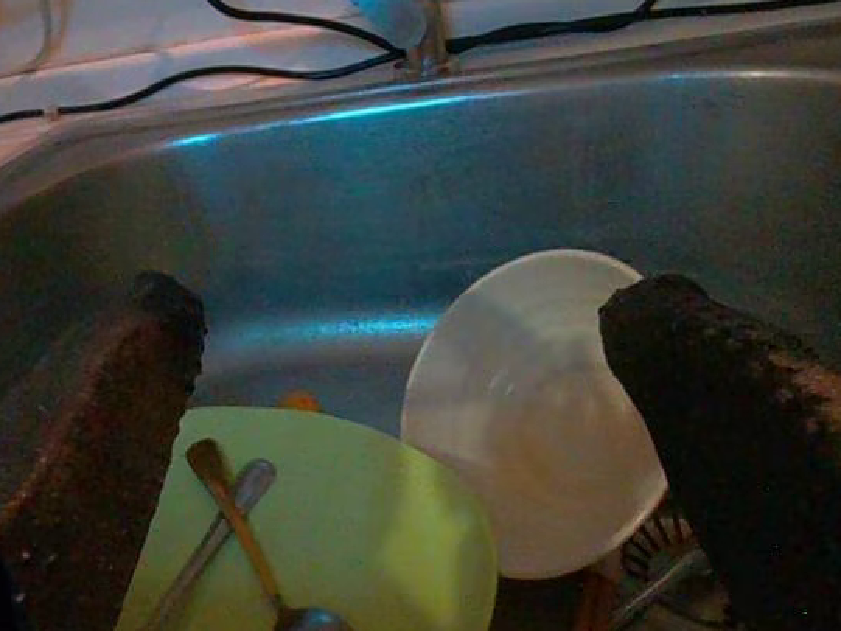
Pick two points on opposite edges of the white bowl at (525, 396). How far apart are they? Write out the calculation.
Real size ≈ 15.5 cm
Endpoints: (509, 264), (549, 577)
Size in the image = sqrt((549 - 509)^2 + (577 - 264)^2) = 316 px
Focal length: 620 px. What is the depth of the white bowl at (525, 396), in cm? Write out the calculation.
Depth = focal length * real size / size in the image = 620 * 15.5 / 316 = 30.4 cm
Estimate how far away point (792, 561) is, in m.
0.065
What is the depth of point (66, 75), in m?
0.488
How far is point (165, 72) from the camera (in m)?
0.479
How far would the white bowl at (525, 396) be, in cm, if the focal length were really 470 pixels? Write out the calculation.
Depth = focal length * real size / size in the image = 470 * 15.5 / 316 = 23.1 cm
